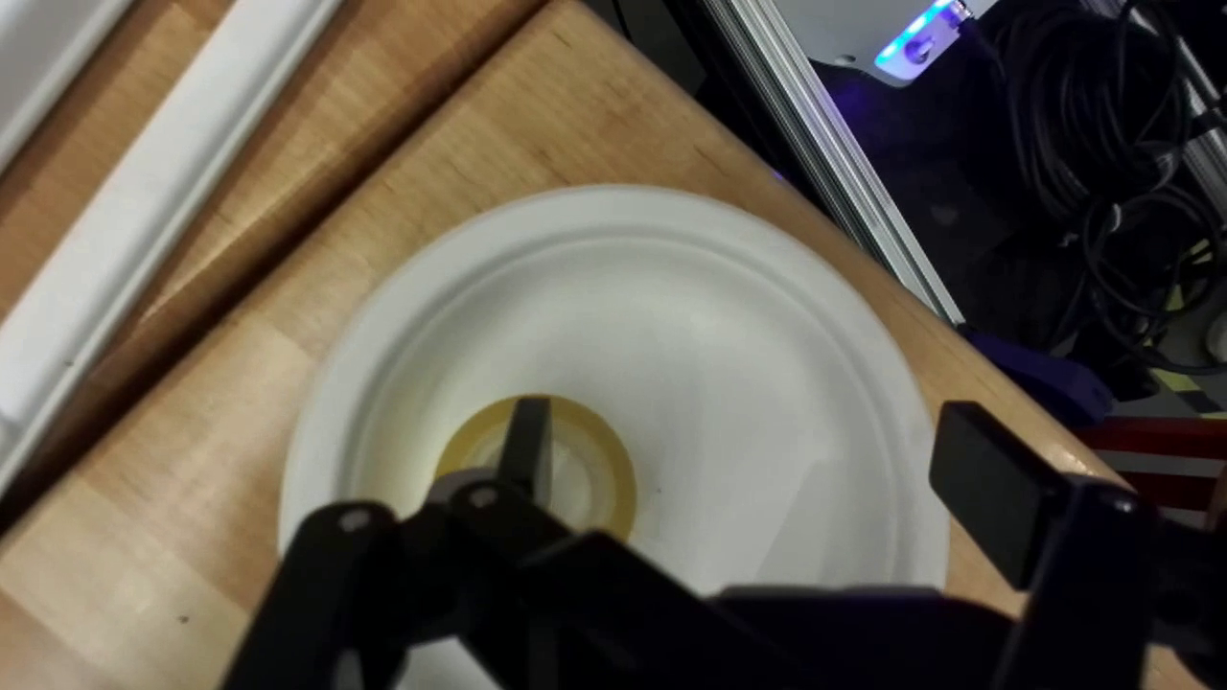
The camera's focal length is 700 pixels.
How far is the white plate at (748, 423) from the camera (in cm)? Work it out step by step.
Physical span ≈ 14.4 cm
Edge pixels: (326, 360), (926, 412)
Span in pixels = √((926 - 326)² + (412 - 360)²) = 602 px
Distance = focal length × physical span / span in pixels = 700 × 14.4 / 602 = 16.7 cm
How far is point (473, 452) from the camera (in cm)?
16.6
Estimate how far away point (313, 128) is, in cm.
18.2
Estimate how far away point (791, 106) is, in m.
0.421
